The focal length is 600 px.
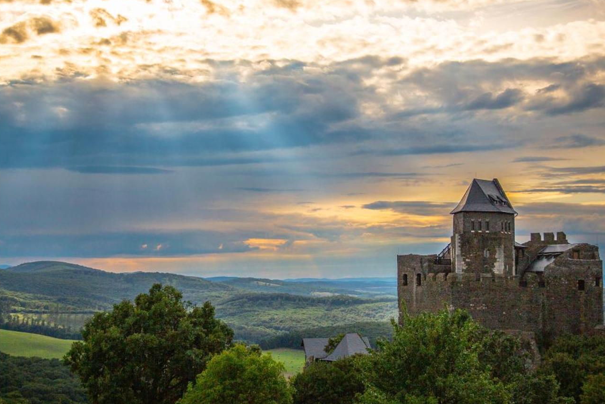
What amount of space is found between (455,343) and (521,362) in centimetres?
1789

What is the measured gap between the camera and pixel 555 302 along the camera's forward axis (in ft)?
158

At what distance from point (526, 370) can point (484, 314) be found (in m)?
7.20

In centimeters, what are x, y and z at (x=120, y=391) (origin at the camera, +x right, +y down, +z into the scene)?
(-1138, 1189, 3746)

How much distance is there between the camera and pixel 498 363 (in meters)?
36.9

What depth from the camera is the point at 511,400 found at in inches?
1317

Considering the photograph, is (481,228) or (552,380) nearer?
(552,380)

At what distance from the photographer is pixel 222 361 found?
3198cm

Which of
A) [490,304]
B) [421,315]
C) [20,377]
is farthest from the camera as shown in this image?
[20,377]

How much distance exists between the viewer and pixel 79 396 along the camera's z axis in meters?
75.0

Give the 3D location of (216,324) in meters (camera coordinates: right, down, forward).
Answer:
(-6.37, 9.06, 44.20)

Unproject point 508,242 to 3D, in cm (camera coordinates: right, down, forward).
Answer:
(1709, 338, 5017)

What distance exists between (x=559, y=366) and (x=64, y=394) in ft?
186

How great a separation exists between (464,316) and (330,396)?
44.2ft

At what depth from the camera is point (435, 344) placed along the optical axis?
881 inches

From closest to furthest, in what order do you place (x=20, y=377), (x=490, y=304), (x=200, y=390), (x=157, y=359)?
(x=200, y=390)
(x=157, y=359)
(x=490, y=304)
(x=20, y=377)

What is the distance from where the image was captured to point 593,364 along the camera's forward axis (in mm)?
40445

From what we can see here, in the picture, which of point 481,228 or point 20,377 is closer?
point 481,228

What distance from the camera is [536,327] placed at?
156ft

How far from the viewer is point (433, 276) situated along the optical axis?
4969cm

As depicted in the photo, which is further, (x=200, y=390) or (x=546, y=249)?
(x=546, y=249)

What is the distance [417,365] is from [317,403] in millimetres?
24231

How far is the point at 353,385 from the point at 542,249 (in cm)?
2331
